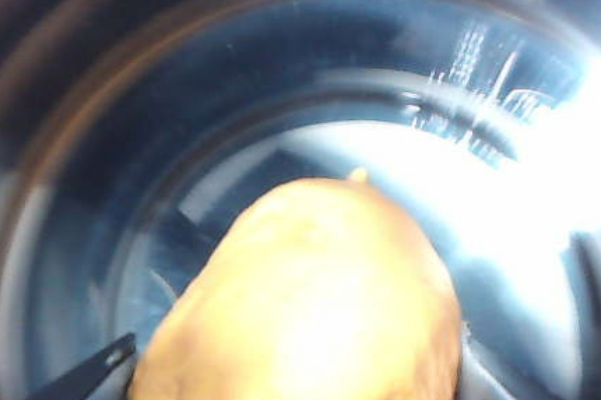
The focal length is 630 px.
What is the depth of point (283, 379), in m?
0.093
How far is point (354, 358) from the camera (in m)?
0.096
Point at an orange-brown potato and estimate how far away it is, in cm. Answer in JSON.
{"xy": [298, 369], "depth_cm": 9.4}
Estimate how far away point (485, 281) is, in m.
0.175
